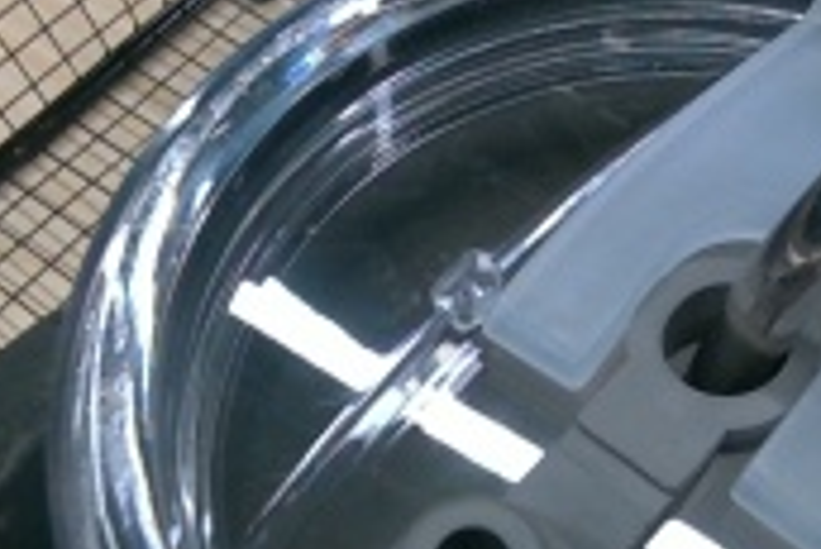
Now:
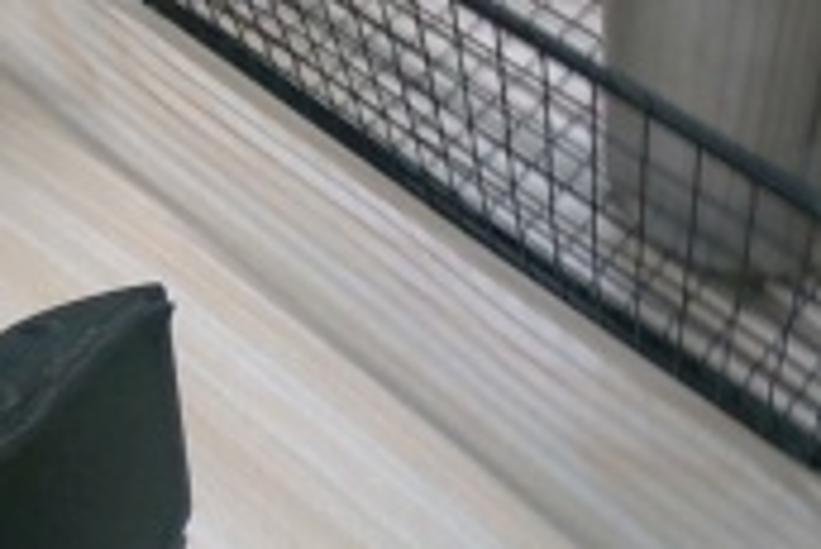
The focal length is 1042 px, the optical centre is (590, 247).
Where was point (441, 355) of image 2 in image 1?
out of view
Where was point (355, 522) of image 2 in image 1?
out of view
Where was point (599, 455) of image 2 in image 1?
out of view
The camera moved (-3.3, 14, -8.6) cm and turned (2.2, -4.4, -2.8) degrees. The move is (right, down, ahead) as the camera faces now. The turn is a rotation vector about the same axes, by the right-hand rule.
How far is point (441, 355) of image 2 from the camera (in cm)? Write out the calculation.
In image 1: out of view, so can't triangulate
Depth by eye ~ 28.4 cm
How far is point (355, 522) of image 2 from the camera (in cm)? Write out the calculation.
In image 1: out of view, so can't triangulate
Depth by eye ~ 25.9 cm
